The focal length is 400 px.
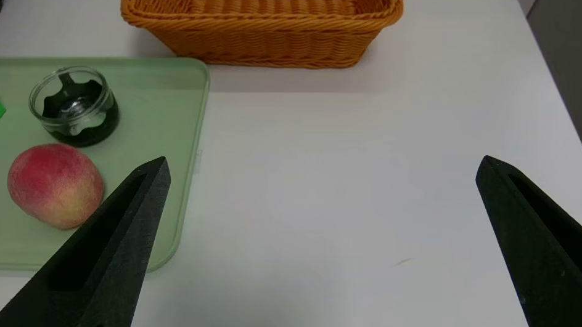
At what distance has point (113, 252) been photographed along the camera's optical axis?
80 millimetres

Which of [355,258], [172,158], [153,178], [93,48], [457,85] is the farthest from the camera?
[93,48]

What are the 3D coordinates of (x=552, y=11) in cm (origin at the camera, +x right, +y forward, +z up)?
(40.9, 63.8, 23.7)

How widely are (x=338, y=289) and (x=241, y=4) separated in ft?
1.344

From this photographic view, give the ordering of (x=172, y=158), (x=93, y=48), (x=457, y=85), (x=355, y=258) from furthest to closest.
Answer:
(x=93, y=48), (x=457, y=85), (x=172, y=158), (x=355, y=258)

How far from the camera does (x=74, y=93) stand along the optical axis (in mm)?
433

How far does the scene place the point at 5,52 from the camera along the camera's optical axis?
0.516 meters

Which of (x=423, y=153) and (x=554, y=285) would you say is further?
(x=423, y=153)

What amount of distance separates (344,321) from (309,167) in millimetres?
154

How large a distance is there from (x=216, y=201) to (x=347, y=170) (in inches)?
5.21

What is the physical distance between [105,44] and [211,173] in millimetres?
260

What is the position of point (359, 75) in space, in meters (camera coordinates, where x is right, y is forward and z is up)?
(0.081, 0.481, 0.104)

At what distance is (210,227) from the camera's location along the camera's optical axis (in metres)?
0.367

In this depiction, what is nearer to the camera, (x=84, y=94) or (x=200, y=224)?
(x=200, y=224)

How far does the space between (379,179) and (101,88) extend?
308 mm

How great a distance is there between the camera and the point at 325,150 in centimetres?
41.7

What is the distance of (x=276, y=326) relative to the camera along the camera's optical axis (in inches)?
12.37

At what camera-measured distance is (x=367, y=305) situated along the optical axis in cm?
32.3

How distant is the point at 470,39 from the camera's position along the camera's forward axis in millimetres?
517

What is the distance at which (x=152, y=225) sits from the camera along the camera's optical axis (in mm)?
105

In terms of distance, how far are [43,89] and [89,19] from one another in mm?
193

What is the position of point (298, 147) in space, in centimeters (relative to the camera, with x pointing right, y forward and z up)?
(0.8, 42.0, 1.6)

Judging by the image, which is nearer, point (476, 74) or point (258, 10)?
point (476, 74)
